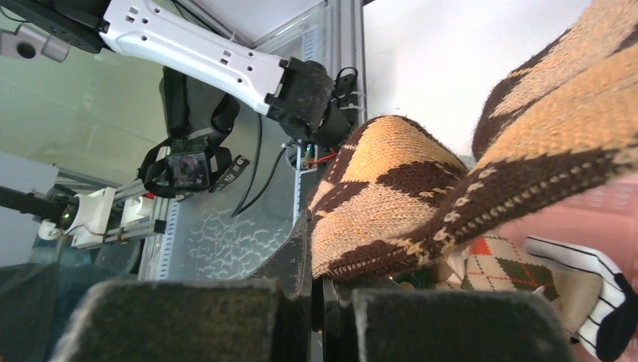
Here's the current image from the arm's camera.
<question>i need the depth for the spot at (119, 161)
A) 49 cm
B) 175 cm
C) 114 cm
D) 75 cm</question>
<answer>B)</answer>
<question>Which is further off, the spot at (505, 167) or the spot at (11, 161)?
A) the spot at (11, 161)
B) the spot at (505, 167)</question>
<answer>A)</answer>
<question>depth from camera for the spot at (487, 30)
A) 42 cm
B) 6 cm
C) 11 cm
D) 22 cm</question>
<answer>A)</answer>
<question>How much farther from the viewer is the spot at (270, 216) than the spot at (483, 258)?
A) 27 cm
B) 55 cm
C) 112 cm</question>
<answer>A)</answer>
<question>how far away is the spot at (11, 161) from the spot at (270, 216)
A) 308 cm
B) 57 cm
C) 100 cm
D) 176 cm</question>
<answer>D)</answer>
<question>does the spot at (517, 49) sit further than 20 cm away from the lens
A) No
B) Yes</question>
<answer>B)</answer>
